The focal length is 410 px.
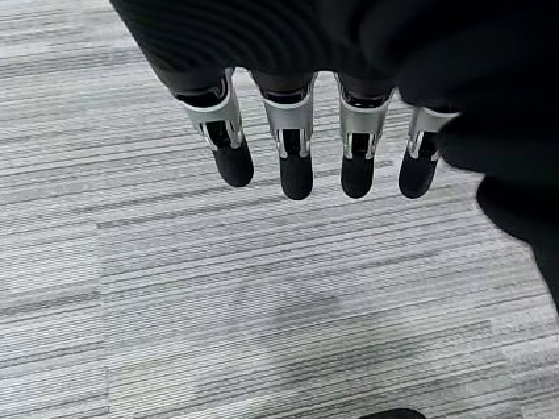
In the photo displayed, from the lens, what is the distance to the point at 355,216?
587 millimetres

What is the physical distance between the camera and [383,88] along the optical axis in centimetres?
13.5

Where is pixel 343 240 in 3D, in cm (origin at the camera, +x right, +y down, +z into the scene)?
(9.1, 4.3, 57.1)

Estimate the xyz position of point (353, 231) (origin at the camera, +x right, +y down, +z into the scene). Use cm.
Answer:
(10.5, 3.1, 57.7)

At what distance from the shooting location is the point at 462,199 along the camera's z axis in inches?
23.52

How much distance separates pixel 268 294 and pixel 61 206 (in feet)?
1.002

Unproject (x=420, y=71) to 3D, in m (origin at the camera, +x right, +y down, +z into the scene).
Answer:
(0.022, -0.021, 0.065)

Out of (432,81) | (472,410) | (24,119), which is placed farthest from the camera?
(24,119)

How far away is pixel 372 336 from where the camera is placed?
0.513 meters

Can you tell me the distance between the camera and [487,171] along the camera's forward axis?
0.221ft

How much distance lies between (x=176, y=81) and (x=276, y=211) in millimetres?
481

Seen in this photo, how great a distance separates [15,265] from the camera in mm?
563

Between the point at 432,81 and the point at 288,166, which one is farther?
the point at 288,166

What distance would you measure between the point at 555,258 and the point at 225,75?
0.303 ft

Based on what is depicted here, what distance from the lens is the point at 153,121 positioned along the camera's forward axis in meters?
0.651

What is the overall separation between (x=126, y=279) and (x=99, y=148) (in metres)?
0.201

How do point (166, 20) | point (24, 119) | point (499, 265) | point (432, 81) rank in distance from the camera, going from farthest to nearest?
point (24, 119) → point (499, 265) → point (166, 20) → point (432, 81)

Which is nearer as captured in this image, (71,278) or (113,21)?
(71,278)

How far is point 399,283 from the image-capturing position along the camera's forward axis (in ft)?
1.781

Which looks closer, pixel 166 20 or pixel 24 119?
pixel 166 20

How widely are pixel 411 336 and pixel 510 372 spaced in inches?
5.42

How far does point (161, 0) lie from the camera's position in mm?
81

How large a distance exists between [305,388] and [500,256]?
1.088 feet
